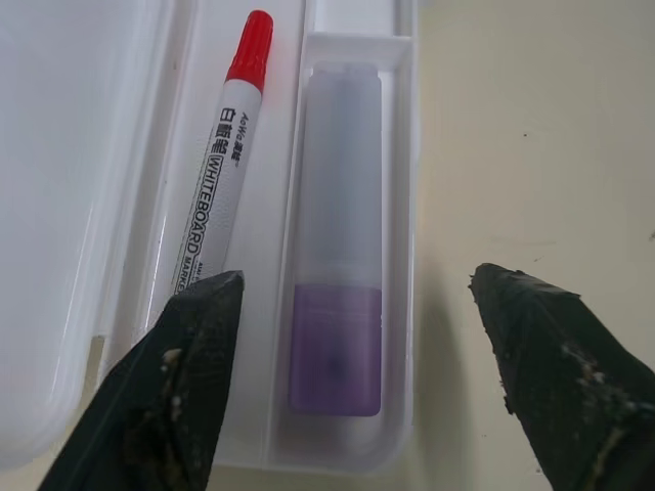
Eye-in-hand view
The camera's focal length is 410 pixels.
<question>Find the distance between the surface at column 527, row 404 and the purple marker seen at column 336, row 234. Give it in cm.</question>
<answer>6.7</answer>
<question>How far from the camera would you say the surface at column 148, row 114 is in cm?</question>
<answer>13.8</answer>
<question>Length of the straight line joining the red marker seen at column 218, row 168 and the surface at column 311, row 265 in cm?</question>
<answer>4.5</answer>
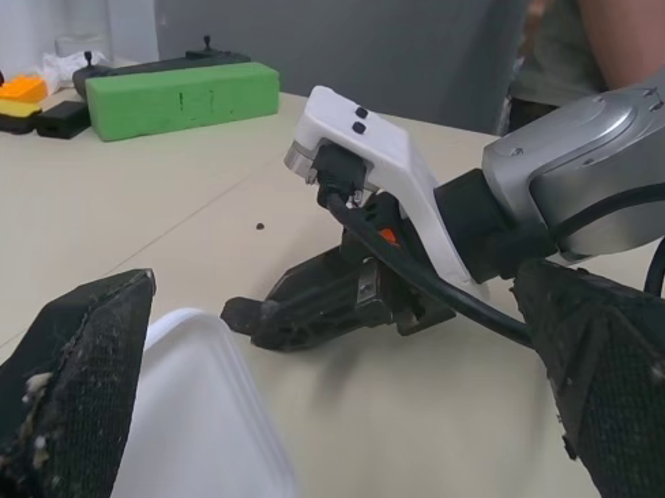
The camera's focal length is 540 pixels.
<question>Find the distance between the surface at column 611, row 408 and the surface at column 101, row 377. Give it in cm.</question>
<answer>7.0</answer>
<question>How far from the camera would you say the surface at column 101, row 377 is in cm?</question>
<answer>7.2</answer>
<question>Length of the straight line joining the surface at column 477, row 12 and the surface at column 169, row 217 in cm?</question>
<answer>70.0</answer>
